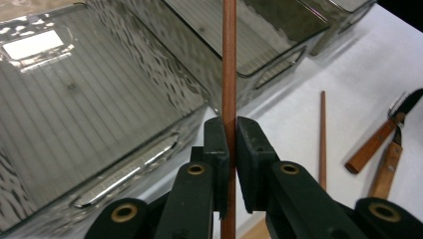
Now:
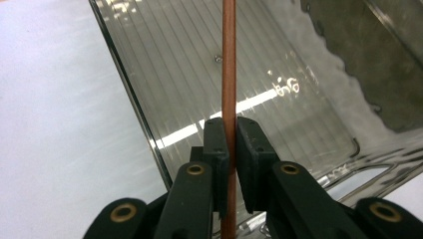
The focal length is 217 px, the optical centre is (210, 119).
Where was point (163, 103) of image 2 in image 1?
[14, 129]
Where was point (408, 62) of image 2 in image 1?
[176, 62]
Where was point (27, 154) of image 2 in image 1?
out of view
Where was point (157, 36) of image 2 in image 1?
[11, 75]
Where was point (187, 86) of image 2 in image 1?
[39, 111]
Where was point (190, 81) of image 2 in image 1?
[42, 107]
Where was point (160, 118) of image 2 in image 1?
[9, 142]
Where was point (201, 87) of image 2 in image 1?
[53, 110]
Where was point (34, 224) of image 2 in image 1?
out of view
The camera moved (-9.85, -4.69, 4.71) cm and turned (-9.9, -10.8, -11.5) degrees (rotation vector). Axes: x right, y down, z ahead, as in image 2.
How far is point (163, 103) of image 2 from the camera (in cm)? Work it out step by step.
In image 1: (14, 129)
Lens distortion: small
Corrected for the turn = (14, 129) rotated by (9.9, 10.8, 11.5) degrees = (80, 61)
Disparity in x = 80 - 163 = -83 px
Pixels from centre = 80 - 210 = -130 px
Depth = (focal length * move right - pixels from centre * move ahead) / disparity = (217 * (-9.85) - (-130) * 4.71) / (-83) = (-2137.45 - (-612.3)) / (-83) = -1525.15 / (-83) = 18.4 cm
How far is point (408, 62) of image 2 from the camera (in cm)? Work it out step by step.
In image 1: (176, 62)
Lens distortion: small
Corrected for the turn = (176, 62) rotated by (9.9, 10.8, 11.5) degrees = (233, 18)
Disparity in x = 233 - 408 = -175 px
Pixels from centre = 233 - 210 = 23 px
Depth = (focal length * move right - pixels from centre * move ahead) / disparity = (217 * (-9.85) - 23 * 4.71) / (-175) = (-2137.45 - 108.33) / (-175) = -2245.78 / (-175) = 12.8 cm
